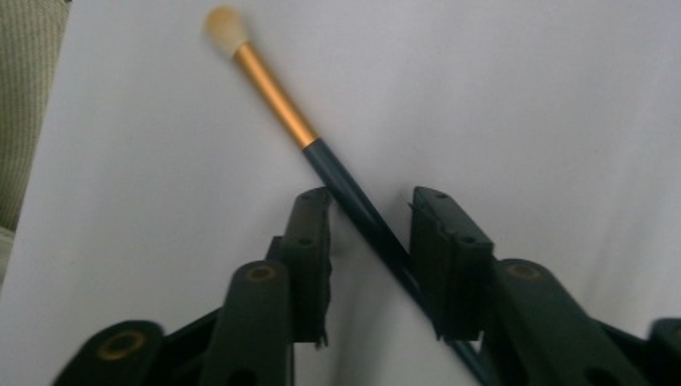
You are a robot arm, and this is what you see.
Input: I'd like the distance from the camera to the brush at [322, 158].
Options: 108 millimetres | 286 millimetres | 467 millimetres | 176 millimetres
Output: 108 millimetres
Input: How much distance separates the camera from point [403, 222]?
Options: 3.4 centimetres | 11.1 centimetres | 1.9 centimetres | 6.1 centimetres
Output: 11.1 centimetres
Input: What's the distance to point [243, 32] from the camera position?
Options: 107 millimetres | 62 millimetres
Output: 107 millimetres
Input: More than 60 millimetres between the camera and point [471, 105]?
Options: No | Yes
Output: Yes
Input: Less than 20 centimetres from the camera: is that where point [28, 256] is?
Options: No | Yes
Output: Yes
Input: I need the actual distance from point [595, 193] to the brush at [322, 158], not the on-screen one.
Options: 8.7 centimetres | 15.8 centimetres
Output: 8.7 centimetres
